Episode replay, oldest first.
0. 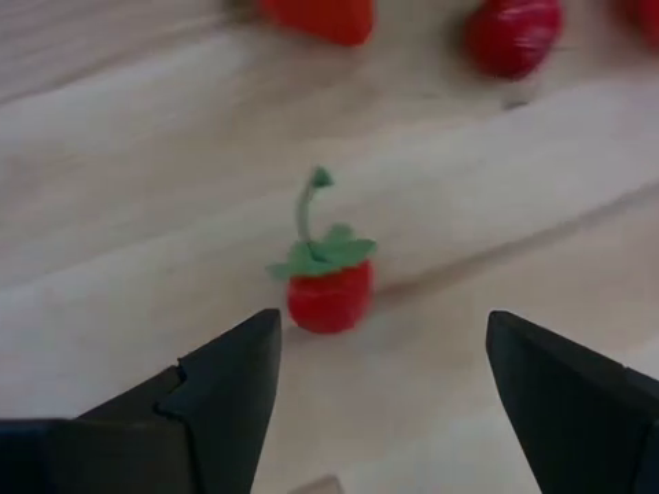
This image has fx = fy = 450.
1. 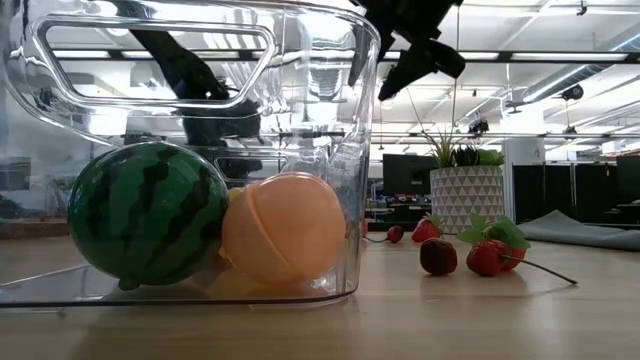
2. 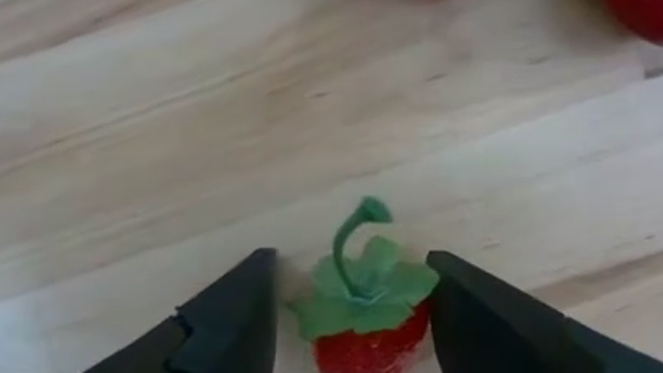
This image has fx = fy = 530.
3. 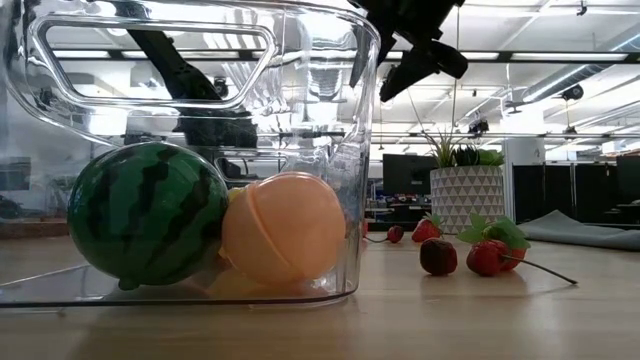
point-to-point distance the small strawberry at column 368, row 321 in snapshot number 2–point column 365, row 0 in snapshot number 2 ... 63 millimeters
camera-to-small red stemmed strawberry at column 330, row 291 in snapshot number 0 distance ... 116 millimeters
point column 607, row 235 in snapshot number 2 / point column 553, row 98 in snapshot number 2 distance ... 34 millimeters
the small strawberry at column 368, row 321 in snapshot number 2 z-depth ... 100 millimeters
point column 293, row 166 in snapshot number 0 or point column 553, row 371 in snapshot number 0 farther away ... point column 293, row 166 in snapshot number 0
